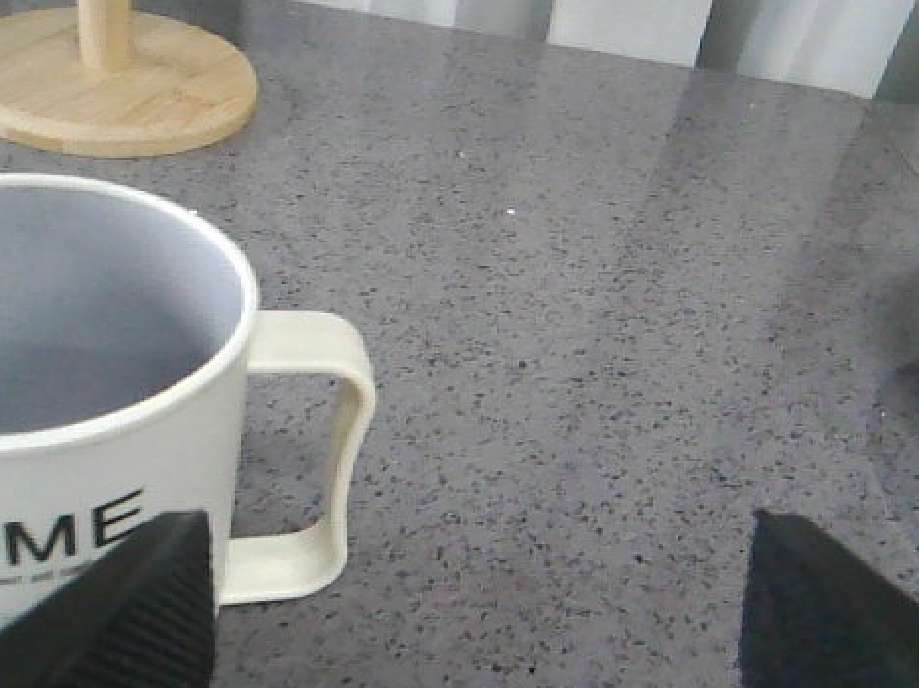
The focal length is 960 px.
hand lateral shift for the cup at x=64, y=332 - Left: 9.7 centimetres
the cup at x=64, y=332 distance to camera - 22.2 centimetres
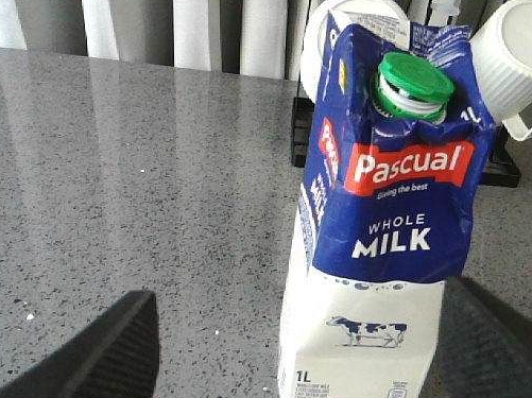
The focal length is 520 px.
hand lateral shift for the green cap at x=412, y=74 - Right: 4.0 centimetres
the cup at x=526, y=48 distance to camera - 41.8 centimetres
